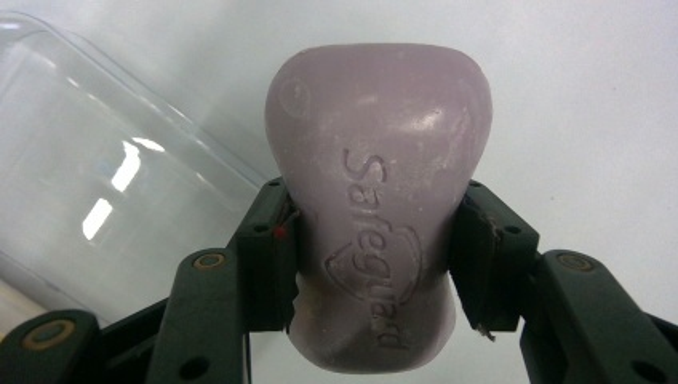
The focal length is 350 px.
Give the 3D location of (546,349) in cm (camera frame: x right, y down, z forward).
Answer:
(3.9, 3.0, 6.5)

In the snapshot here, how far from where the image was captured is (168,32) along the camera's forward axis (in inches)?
5.36

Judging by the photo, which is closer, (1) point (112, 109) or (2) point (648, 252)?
(1) point (112, 109)

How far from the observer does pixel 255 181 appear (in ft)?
0.48

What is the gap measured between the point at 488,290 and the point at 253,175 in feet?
0.34

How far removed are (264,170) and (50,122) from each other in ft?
0.29

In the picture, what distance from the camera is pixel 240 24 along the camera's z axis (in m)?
0.14

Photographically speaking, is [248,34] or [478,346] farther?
[478,346]

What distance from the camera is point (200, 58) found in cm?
13.8

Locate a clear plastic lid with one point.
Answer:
(96, 184)

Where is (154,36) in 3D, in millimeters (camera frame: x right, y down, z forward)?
(-73, -62, 136)

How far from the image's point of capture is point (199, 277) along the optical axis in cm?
6.5

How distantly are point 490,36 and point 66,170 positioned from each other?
0.600ft

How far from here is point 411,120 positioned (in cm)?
6.5

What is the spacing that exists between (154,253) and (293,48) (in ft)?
0.34

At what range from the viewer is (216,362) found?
0.05 m

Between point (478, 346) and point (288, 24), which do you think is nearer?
point (288, 24)

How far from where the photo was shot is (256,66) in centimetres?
14.0
